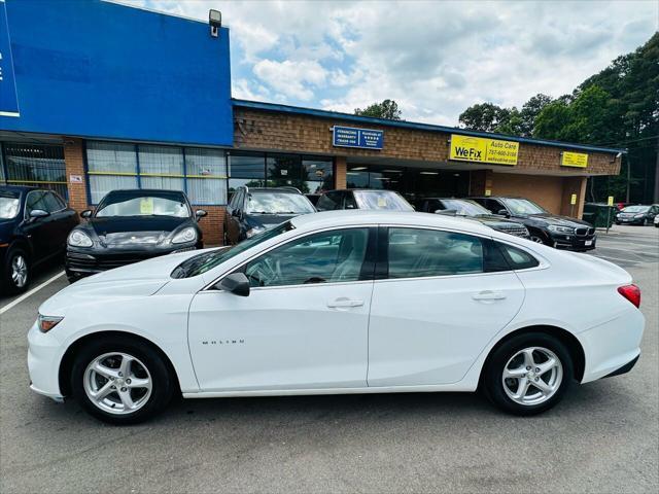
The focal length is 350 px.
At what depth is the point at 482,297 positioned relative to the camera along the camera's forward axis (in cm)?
260

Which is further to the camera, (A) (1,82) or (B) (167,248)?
(A) (1,82)

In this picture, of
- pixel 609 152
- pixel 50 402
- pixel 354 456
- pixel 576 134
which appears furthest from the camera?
pixel 576 134

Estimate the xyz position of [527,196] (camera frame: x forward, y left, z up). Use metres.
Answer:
(22.14, -12.37, 3.18)

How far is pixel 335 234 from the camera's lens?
2689 millimetres

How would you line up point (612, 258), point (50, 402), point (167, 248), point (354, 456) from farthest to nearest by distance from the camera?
point (612, 258), point (167, 248), point (50, 402), point (354, 456)

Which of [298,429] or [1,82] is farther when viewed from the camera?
[1,82]

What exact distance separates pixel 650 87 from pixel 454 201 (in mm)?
56371

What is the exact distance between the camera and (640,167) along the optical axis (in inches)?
2074

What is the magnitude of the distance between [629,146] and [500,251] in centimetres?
6470

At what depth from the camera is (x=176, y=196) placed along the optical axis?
725cm

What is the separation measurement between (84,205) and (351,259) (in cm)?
1077

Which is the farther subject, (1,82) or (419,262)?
(1,82)

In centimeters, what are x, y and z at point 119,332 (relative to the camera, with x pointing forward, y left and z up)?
(245, 145, -59)

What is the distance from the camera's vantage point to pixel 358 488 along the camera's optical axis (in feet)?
6.79

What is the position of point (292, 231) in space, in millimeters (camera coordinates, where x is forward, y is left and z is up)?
(2682, 276, 121)

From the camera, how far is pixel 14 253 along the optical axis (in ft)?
18.6

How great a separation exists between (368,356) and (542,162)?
19008 mm

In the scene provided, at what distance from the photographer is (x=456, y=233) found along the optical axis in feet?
9.11

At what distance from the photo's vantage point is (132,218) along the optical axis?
612cm

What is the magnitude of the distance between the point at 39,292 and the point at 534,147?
64.0 ft

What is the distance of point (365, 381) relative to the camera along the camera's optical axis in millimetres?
2590

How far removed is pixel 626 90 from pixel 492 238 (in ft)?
217
